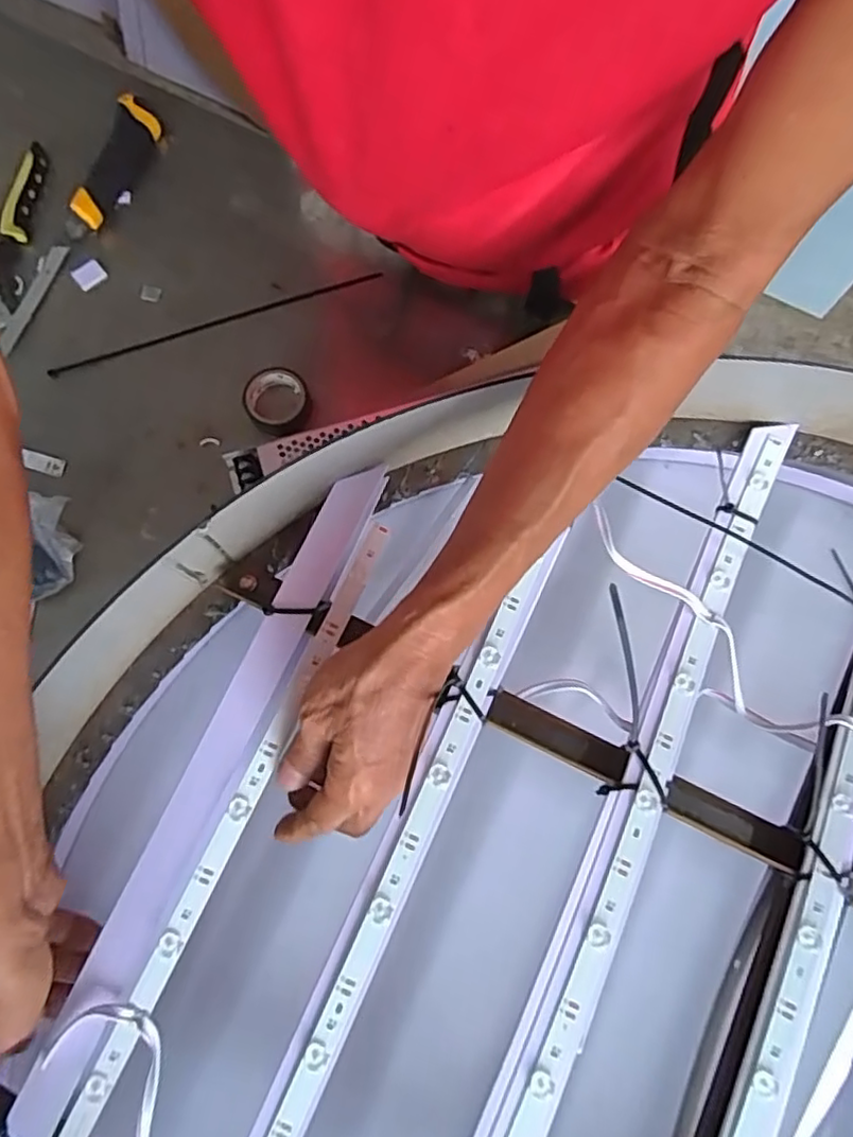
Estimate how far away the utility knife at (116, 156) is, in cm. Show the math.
Edge pixels: (138, 97), (71, 237)
Actual size parallel to the image plane ~ 14.2 cm
Size in pixels = sqrt((138 - 71)**2 + (237 - 97)**2) = 155 px
Focal length ~ 660 px
Depth = focal length * actual size / size in pixels = 660 * 14.2 / 155 = 60.5 cm
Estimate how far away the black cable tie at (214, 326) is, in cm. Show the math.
Edge pixels: (47, 375), (382, 273)
Actual size parallel to the image plane ~ 30.7 cm
Size in pixels = sqrt((382 - 47)**2 + (375 - 273)**2) = 350 px
Depth = focal length * actual size / size in pixels = 660 * 30.7 / 350 = 57.9 cm
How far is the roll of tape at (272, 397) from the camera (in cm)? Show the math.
Edge pixels: (277, 367), (277, 436)
Actual size parallel to the image plane ~ 5.8 cm
Size in pixels = 436 - 367 = 69 px
Depth = focal length * actual size / size in pixels = 660 * 5.8 / 69 = 55.5 cm
